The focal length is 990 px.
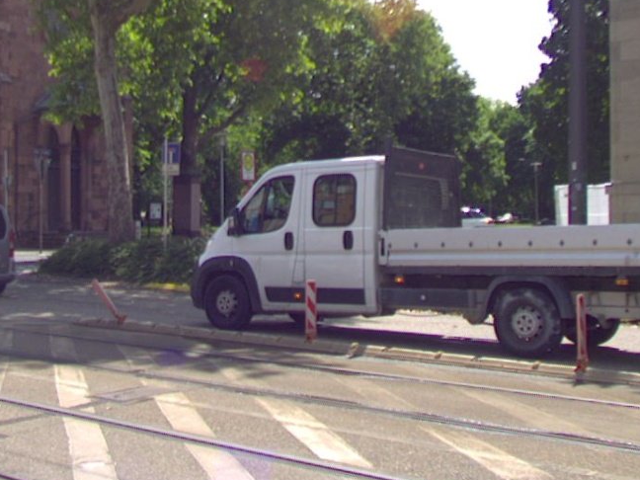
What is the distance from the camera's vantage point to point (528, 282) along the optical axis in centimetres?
1067

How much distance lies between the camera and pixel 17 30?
3836 cm

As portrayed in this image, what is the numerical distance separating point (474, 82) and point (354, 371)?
5670cm

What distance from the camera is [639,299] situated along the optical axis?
10339 millimetres

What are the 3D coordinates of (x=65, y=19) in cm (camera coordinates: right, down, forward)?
(-716, -603, 2682)

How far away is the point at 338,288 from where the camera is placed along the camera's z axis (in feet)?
38.9

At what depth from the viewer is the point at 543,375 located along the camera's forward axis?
30.8ft

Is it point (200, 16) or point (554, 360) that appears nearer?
point (554, 360)

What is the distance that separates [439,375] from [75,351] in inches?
168

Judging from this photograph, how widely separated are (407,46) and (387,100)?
3.12 metres

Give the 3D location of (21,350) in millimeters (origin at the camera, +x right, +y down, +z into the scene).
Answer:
(-3555, 1273, 11403)

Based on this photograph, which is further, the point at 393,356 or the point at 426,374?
the point at 393,356

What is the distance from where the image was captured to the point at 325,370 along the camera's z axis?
1010 cm

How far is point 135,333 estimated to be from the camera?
12567mm

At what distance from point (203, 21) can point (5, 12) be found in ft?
42.2

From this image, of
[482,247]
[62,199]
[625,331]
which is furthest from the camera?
[62,199]

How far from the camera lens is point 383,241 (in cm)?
1153

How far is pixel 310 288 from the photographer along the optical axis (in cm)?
1208

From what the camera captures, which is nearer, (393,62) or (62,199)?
(62,199)

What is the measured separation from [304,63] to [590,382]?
68.5 ft

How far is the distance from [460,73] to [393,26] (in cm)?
1042

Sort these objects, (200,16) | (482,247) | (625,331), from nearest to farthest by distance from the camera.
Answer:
(482,247), (625,331), (200,16)

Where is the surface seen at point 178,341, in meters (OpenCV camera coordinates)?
(-1.78, 1.21, 12.12)
